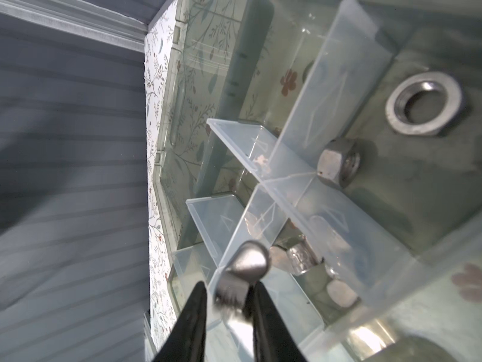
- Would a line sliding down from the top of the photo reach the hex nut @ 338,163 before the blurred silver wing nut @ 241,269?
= yes
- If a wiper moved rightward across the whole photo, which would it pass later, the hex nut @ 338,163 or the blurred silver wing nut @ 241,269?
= the hex nut
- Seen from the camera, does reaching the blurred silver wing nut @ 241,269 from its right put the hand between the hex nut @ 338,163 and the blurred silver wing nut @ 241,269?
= yes
